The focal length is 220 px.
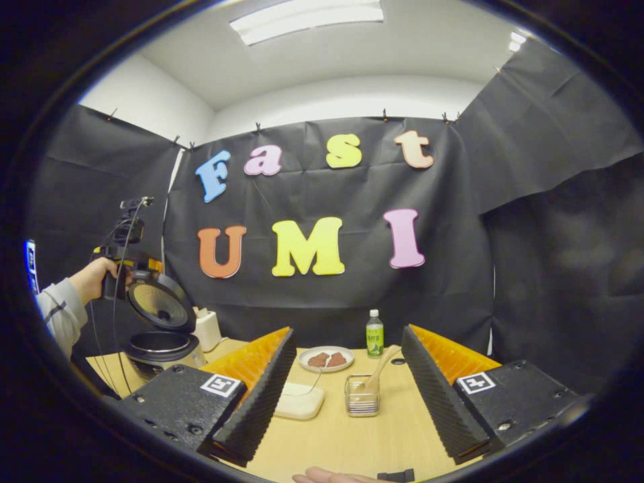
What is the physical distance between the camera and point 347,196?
1.06 m

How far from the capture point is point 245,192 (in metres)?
1.14

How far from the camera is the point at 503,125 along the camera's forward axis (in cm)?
56.1

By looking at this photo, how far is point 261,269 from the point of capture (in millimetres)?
1049

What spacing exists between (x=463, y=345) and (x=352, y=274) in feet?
2.41

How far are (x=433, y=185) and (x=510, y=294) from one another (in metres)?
0.71

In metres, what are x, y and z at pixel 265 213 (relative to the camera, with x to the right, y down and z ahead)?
(-0.295, -0.165, 1.103)

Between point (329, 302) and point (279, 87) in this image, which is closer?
point (329, 302)

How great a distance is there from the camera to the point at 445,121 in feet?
3.30

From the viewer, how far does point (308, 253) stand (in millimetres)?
1038

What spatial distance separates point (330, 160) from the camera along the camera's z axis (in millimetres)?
1094

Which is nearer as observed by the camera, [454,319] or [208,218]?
[454,319]

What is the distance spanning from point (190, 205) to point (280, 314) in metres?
0.91

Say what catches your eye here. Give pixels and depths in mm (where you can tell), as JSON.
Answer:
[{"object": "clear chopstick holder", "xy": [362, 396]}, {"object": "plate", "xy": [325, 359], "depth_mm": 682}, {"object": "wooden table", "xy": [344, 436]}, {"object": "wooden spoon", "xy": [379, 367], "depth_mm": 400}, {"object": "pale flat dish", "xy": [298, 401], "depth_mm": 366}, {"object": "green bottle", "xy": [374, 333], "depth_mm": 681}]

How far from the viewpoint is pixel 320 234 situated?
1052mm

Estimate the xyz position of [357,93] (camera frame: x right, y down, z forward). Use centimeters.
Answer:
(29.9, -164.4, 161.7)

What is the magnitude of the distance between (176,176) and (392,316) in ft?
5.40
